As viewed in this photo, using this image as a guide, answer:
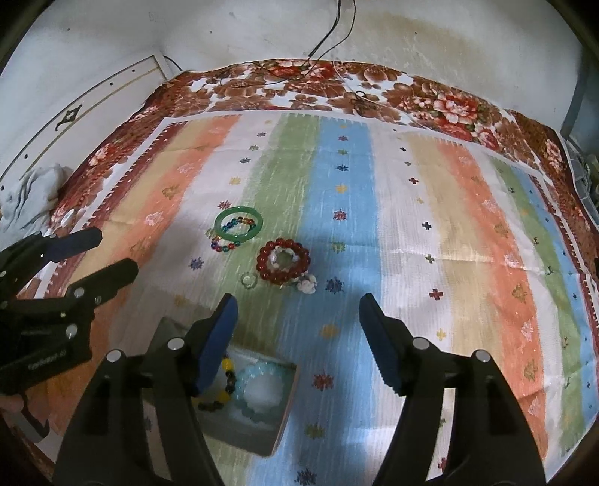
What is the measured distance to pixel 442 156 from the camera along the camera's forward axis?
1.484 ft

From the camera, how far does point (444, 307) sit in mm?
251

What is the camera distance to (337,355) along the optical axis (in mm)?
228

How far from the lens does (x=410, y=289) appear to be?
27.1 cm

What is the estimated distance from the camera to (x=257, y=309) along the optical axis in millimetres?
263

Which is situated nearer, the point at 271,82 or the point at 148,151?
the point at 148,151

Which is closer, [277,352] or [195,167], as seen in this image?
[277,352]

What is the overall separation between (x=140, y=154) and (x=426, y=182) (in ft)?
2.341

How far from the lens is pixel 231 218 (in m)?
0.348

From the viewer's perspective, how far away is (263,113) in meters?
0.564

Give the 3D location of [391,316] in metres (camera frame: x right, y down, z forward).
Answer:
(0.111, 0.090, 0.252)

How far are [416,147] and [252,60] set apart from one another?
824 mm

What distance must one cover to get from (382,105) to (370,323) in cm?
72.9

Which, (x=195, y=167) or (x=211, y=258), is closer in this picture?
(x=211, y=258)

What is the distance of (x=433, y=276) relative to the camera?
280 millimetres

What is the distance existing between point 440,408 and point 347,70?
3.158 feet

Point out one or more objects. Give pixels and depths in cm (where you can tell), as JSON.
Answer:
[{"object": "small clear ring", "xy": [248, 280]}, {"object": "striped cloth", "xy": [468, 232], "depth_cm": 32.0}, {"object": "brown floral blanket", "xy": [449, 105], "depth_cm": 56.7}, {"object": "shallow grey box", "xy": [277, 423]}, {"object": "pale blue bead bracelet", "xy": [258, 389]}, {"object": "pale beaded ring", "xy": [283, 259]}]

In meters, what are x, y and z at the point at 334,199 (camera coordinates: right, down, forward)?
(0.055, -0.069, 0.365)
